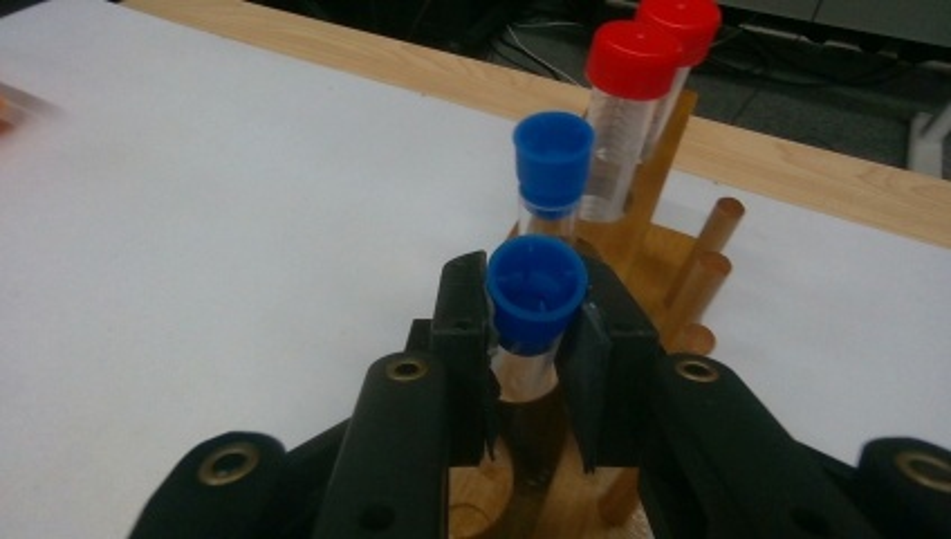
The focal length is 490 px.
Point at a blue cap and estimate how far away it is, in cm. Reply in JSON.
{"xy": [537, 281], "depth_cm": 9.4}
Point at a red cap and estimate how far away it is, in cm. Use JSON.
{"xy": [635, 50], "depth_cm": 11.0}
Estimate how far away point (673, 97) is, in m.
0.138
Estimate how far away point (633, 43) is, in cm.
11.2
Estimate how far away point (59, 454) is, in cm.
18.3
